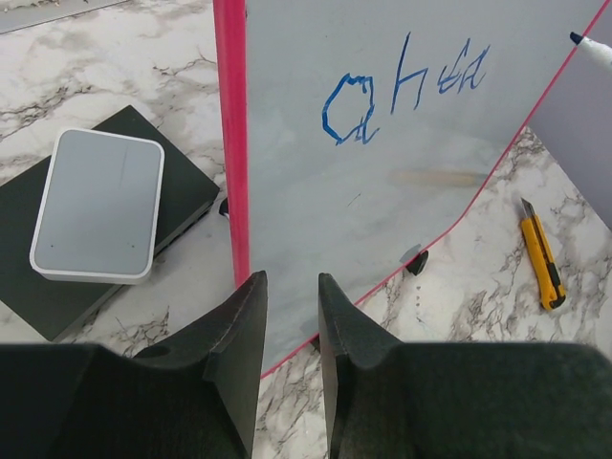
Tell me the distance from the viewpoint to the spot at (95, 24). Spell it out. Thirty-six centimetres.
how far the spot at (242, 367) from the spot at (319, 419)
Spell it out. Twenty-seven centimetres.
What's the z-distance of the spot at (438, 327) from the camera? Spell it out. Forty-one centimetres.
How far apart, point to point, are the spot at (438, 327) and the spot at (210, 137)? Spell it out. Thirty-two centimetres.
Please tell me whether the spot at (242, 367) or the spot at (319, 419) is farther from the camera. The spot at (319, 419).
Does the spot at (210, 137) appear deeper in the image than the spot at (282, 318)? Yes.
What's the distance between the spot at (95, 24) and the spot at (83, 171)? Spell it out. Twenty-one centimetres.
